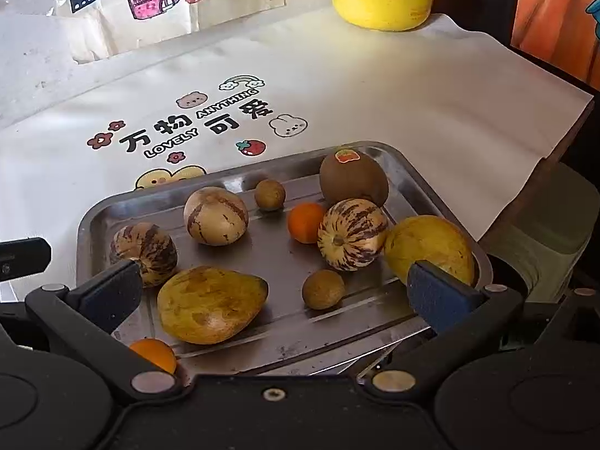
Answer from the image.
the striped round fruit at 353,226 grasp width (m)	0.048
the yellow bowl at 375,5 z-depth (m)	0.592
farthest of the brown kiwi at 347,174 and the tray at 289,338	brown kiwi
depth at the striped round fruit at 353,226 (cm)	28.6
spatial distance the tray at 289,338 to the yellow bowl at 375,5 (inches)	20.1
